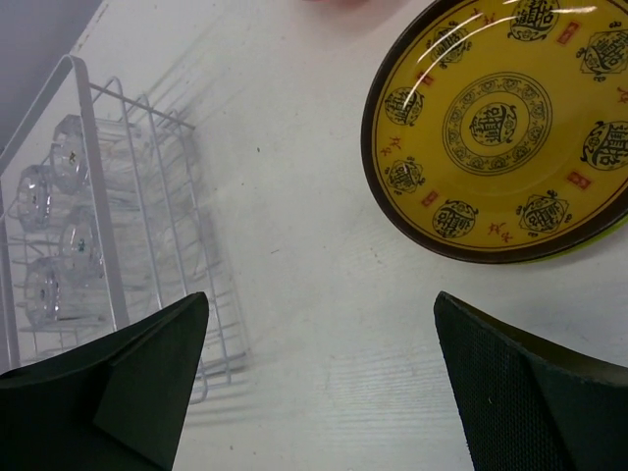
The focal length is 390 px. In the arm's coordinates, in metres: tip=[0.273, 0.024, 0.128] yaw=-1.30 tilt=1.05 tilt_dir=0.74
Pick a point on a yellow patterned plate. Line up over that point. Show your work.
Yellow patterned plate: pixel (496, 122)
Spot straight below the gripper: (435, 271)
Gap right in the image ≈ 0.042 m
Gap up in the image ≈ 0.081 m
Image right, in the arm's axes = (cos(yaw), sin(yaw)) = (cos(-1.30), sin(-1.30)) = (0.267, -0.964)
Image up, in the arm's axes = (-sin(yaw), cos(yaw)) = (0.964, 0.267)
Move = gap right · image right + gap up · image up = 0.042 · (0.267, -0.964) + 0.081 · (0.964, 0.267) = (0.089, -0.019) m
Target = tip + move = (0.273, 0.024) + (0.089, -0.019) = (0.362, 0.005) m
Distance to move = √(0.089² + (-0.019)²) = 0.091 m
Already lined up (within 0.02 m)? 0.091 ≥ 0.02, so no
